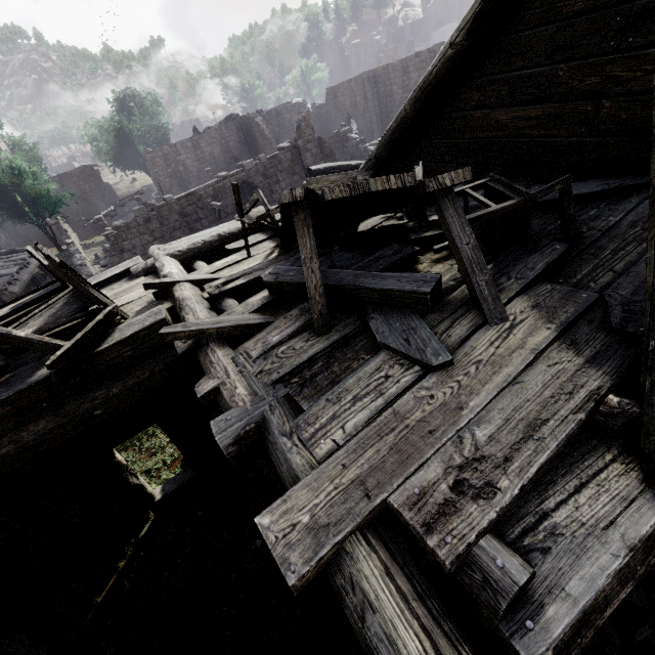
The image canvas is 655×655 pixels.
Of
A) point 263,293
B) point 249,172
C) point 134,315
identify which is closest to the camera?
point 263,293

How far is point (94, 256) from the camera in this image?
83.8ft

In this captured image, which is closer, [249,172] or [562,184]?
[562,184]

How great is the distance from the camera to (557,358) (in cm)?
195

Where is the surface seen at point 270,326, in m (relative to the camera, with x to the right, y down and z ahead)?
(-0.55, 0.00, 3.14)

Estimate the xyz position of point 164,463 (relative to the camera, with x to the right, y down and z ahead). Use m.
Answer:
(-4.77, 3.96, 9.56)

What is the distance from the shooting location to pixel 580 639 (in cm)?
150

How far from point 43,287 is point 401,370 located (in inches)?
240

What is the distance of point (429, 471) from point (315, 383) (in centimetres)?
101

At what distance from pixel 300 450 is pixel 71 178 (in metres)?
43.5

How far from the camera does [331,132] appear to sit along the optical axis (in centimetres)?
3869

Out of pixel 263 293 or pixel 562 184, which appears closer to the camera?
pixel 562 184

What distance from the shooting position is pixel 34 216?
2612 cm

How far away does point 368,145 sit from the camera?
72.2ft

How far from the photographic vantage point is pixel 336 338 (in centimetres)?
271

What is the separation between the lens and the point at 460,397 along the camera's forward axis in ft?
6.28

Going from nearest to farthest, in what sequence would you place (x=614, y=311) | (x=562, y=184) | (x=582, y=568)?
(x=582, y=568) < (x=614, y=311) < (x=562, y=184)

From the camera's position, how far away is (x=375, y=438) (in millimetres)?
1876

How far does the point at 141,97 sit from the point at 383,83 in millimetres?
41837

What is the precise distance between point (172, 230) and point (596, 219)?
1727 centimetres

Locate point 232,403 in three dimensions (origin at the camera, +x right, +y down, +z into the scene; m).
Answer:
(-0.72, 0.58, 2.48)

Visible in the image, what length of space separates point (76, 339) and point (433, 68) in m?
5.55

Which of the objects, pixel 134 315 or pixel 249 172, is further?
pixel 249 172
